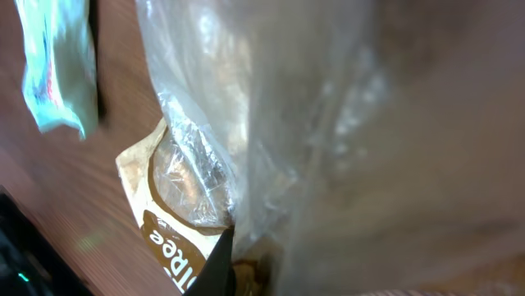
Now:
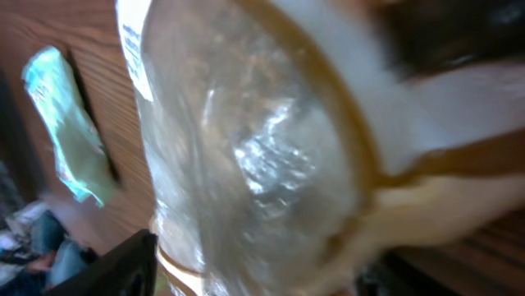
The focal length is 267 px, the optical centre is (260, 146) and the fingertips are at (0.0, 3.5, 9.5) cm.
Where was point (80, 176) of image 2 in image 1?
[68, 97]
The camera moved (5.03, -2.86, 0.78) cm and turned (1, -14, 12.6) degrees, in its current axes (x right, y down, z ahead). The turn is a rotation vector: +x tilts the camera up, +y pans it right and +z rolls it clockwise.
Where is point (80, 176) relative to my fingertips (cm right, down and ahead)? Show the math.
In image 1: (68, 97)
Lens distortion: small
With the camera's turn undone = (68, 97) rotated by (-1, 14, -12.6) degrees = (149, 139)
Parallax in x = 149 - 80 = 69 px
Pixels from centre = 149 - 260 = -111 px
Depth = (focal length × move right - pixels from centre × move ahead) / parallax = (267 × 5.03 - (-111) × 0.78) / 69 = (1343.01 - (-86.58)) / 69 = 1429.59 / 69 = 20.7 cm
Right of the camera = (x - centre x) × depth / focal length = (80 - 260) × 20.7 / 267 = -14.0 cm
Down from the camera = (y - centre y) × depth / focal length = (176 - 146) × 20.7 / 267 = 2.3 cm
From the fingertips = (right, down, depth) - fingertips = (-14.0, 2.3, 20.7) - (0.0, 3.5, 9.5) = (-14.0, -1.2, 11.2) cm
Would the fingertips close on that exact spot? no
